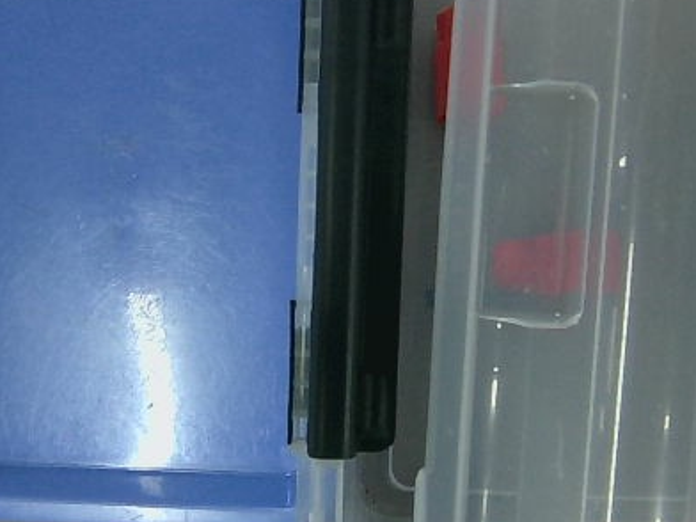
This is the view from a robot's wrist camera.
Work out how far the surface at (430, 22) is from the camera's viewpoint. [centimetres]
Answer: 44.8 centimetres
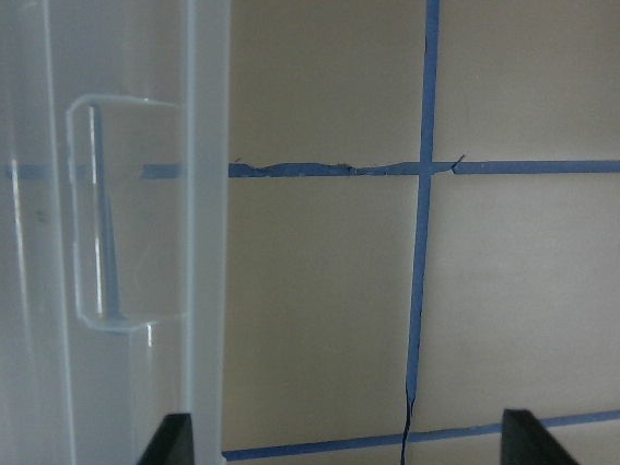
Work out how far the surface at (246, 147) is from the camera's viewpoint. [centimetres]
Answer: 36.2 centimetres
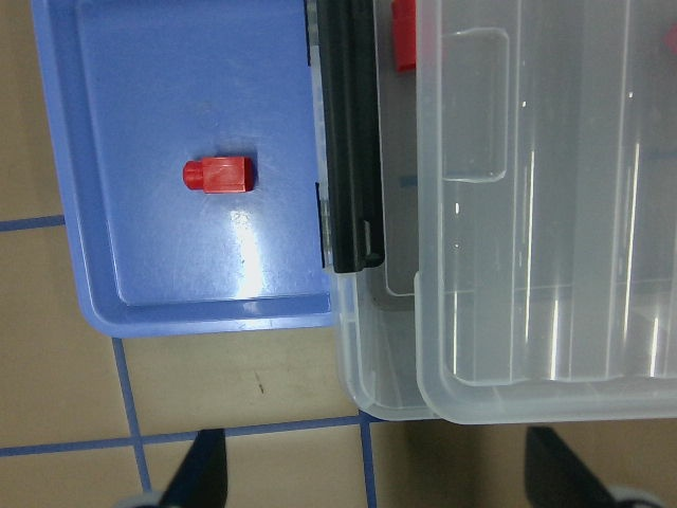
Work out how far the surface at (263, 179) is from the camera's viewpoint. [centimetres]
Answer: 45.5 centimetres
